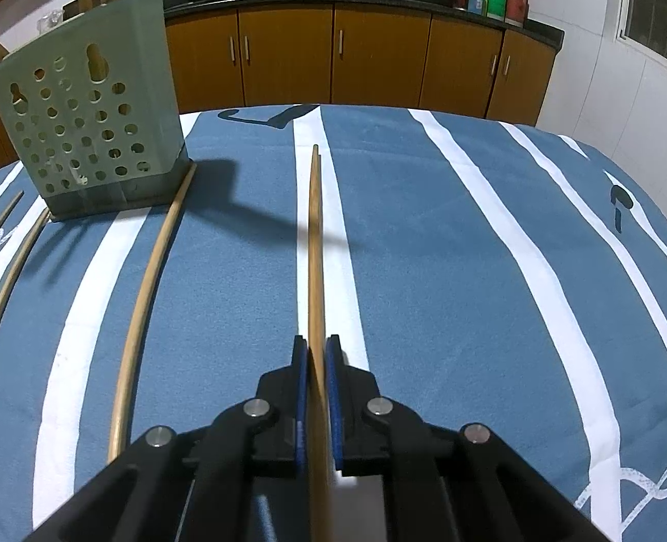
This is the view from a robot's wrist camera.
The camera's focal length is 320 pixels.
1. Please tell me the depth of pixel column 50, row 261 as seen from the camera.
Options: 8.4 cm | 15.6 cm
15.6 cm
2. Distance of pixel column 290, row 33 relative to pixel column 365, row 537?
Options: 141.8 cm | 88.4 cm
141.8 cm
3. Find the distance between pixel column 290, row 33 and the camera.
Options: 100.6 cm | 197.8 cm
100.6 cm
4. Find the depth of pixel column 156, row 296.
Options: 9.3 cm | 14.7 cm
14.7 cm
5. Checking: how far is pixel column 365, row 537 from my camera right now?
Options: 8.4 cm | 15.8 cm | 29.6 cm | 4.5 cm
8.4 cm
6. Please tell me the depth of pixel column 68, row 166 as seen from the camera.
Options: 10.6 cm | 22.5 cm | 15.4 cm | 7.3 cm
15.4 cm
